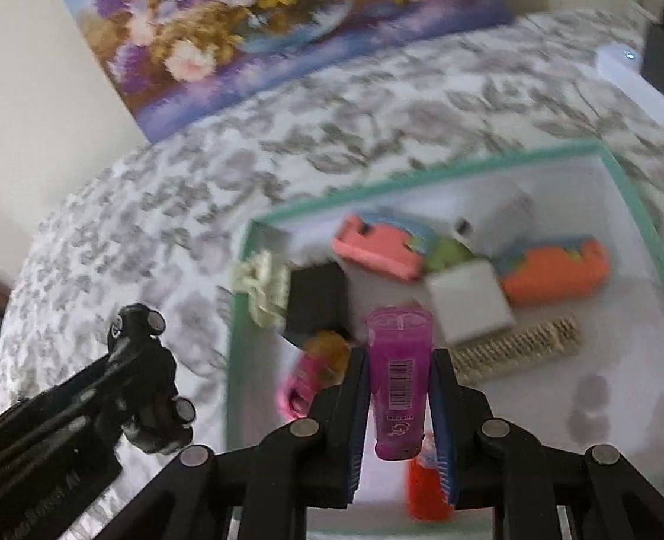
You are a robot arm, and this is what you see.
(1) Estimate how far from the lens pixel 660,119 is.
Solution: approx. 21.3cm
(2) Estimate how far from the lens pixel 381,465 is.
Solution: approx. 19.5cm
(3) Estimate how far from the lens pixel 553,19 is.
Solution: approx. 34.5cm
